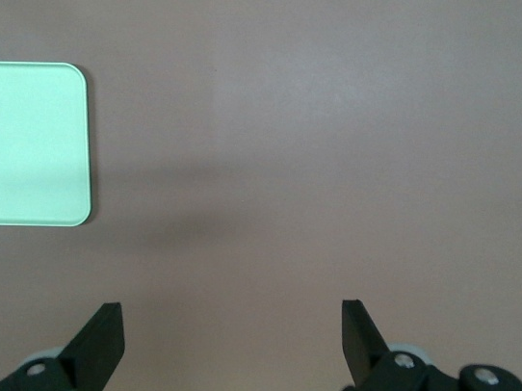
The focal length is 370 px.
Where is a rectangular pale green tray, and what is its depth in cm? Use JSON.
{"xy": [18, 169], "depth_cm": 61.3}
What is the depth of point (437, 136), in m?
0.605
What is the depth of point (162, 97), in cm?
59.9
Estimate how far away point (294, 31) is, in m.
0.583
